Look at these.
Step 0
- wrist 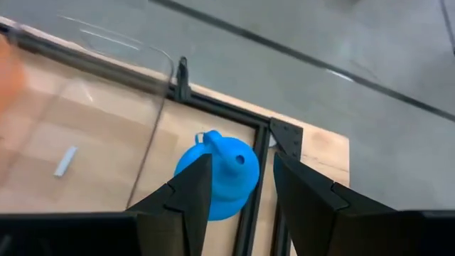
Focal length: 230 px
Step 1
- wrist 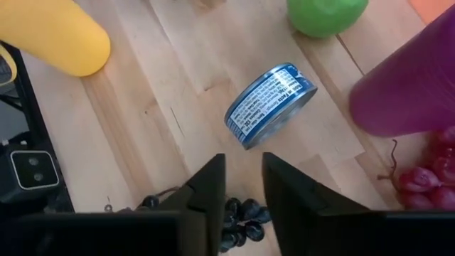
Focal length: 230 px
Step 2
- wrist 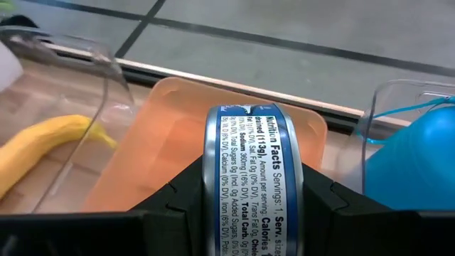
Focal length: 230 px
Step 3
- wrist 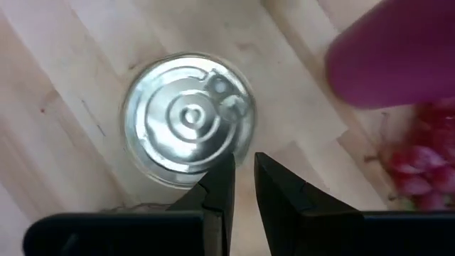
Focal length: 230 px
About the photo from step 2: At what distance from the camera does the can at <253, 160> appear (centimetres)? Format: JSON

{"value_cm": 7.9}

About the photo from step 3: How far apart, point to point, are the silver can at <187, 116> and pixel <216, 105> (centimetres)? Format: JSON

{"value_cm": 2.3}

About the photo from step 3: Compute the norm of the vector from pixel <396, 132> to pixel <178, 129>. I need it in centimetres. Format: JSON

{"value_cm": 18.2}

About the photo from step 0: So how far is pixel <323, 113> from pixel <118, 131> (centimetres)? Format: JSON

{"value_cm": 150.1}

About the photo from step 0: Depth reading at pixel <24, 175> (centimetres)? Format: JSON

{"value_cm": 27.9}

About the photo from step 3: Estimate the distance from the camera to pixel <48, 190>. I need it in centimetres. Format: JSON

{"value_cm": 18.0}

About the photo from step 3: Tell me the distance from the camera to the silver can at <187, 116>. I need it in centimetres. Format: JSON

{"value_cm": 17.0}

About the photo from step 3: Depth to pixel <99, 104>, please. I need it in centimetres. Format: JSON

{"value_cm": 18.4}

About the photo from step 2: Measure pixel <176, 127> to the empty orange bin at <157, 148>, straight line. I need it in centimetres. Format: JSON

{"value_cm": 3.8}

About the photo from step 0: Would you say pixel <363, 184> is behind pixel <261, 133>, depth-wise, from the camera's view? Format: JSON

{"value": true}

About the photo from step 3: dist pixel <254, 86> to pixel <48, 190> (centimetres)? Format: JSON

{"value_cm": 18.4}

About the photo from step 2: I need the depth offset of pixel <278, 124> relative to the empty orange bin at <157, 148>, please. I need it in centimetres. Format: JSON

{"value_cm": -19.4}

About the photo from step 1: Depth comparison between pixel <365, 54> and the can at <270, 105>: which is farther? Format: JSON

{"value": "pixel <365, 54>"}

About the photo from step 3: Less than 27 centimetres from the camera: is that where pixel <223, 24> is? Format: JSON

{"value": true}

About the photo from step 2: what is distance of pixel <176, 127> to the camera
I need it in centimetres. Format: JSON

{"value_cm": 30.4}

